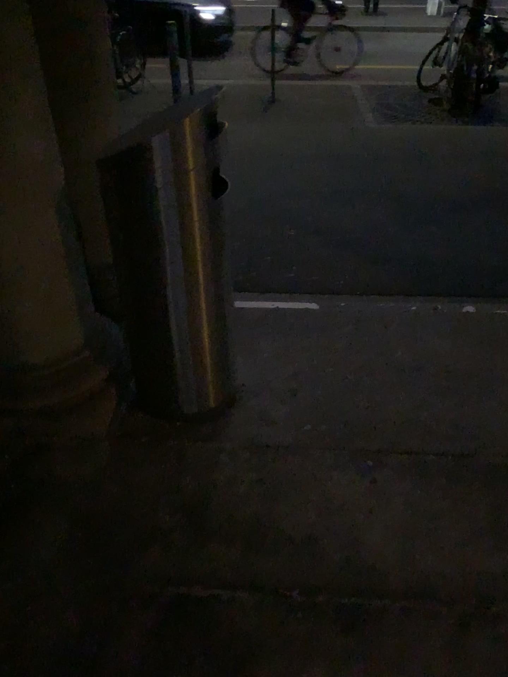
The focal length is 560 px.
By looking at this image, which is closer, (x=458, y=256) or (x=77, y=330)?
(x=77, y=330)

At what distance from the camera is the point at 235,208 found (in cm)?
396

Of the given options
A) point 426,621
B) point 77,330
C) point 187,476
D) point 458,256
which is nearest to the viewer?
point 426,621

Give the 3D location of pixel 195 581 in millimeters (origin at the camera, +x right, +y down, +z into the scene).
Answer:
(-150, 660, 1476)

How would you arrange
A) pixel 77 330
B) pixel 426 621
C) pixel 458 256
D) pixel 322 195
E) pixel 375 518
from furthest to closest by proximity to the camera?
pixel 322 195 > pixel 458 256 > pixel 77 330 > pixel 375 518 > pixel 426 621

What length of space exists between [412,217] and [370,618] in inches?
119

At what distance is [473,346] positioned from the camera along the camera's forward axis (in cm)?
231

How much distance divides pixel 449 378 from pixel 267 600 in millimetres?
1125

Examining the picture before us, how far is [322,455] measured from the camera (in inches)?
72.2

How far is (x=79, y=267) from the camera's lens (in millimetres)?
1873

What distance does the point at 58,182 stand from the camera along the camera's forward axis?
164 centimetres

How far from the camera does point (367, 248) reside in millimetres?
3447

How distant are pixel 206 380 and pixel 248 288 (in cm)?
121

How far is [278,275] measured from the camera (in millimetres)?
3172

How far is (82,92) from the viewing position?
2039 mm

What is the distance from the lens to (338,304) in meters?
2.62

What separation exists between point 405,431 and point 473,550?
0.47 meters

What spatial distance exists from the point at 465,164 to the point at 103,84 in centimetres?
372

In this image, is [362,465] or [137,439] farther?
[137,439]

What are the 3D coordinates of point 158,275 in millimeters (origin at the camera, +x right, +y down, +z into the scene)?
(-276, -165, 1642)

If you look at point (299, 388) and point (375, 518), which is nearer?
point (375, 518)

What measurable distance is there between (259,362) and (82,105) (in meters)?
1.17

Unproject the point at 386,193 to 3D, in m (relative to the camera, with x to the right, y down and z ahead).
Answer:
(1.01, -1.05, 4.25)
